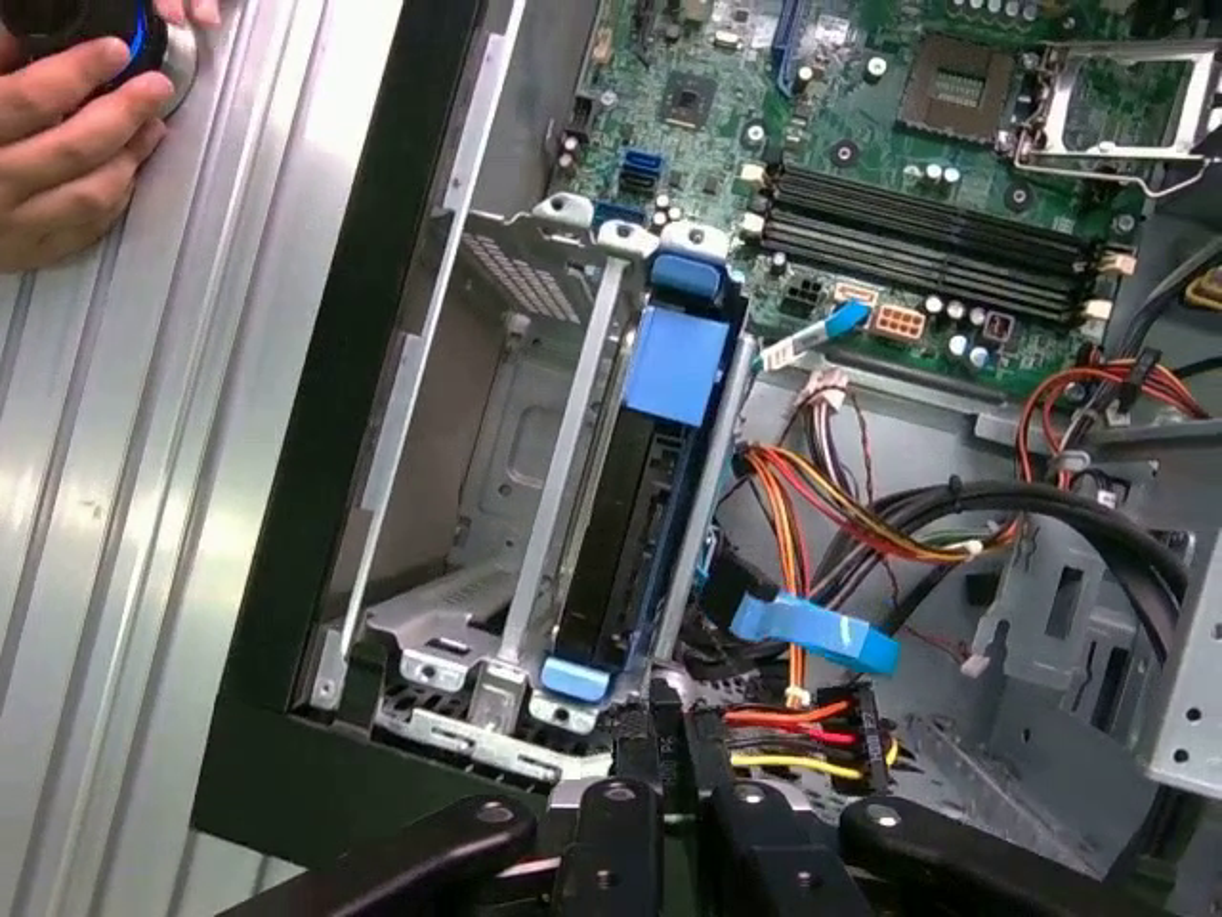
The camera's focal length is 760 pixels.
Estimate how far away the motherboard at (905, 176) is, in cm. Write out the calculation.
Real size ≈ 24.0 cm
Edges: (566, 130), (1140, 208)
Apparent size = √((1140 - 566)² + (208 - 130)²) = 579 px
Distance = focal length × real size / apparent size = 760 × 24.0 / 579 = 31.5 cm
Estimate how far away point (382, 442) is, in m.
0.184
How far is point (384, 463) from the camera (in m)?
0.184
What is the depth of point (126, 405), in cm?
36.8
